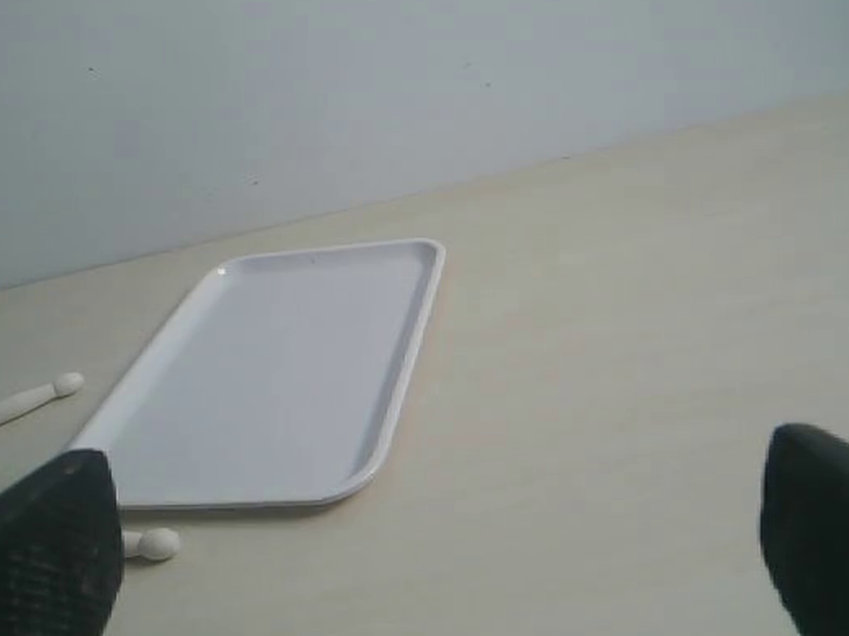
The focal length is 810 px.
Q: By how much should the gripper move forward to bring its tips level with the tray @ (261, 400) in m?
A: 0.330
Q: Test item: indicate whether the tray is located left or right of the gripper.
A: left
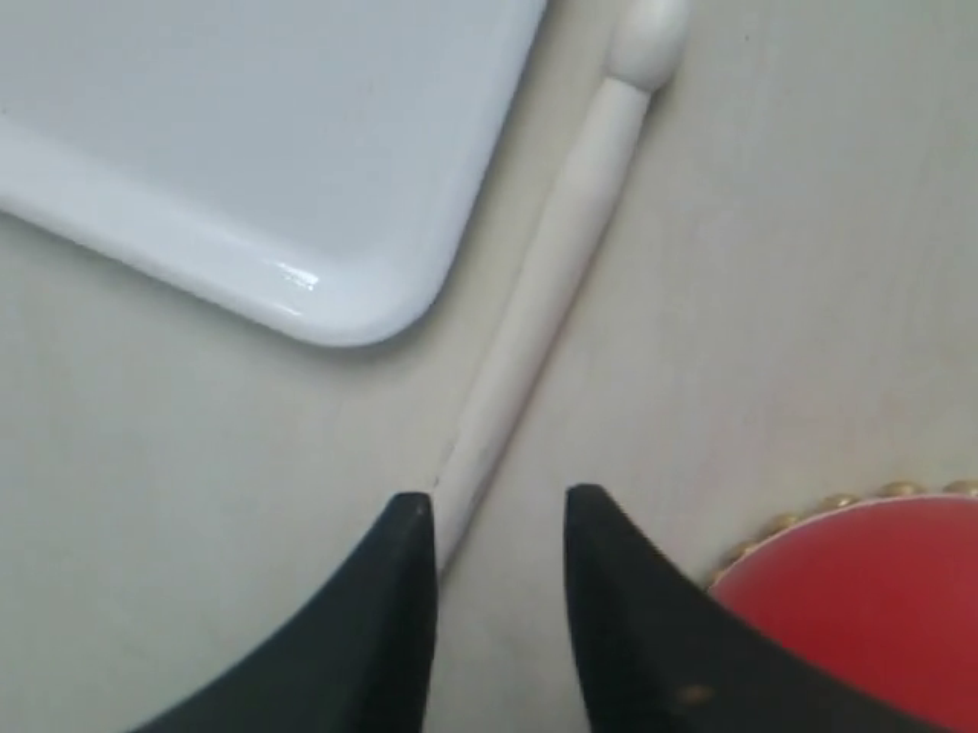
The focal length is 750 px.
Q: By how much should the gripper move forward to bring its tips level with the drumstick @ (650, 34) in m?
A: 0.059
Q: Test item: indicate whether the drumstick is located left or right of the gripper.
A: right
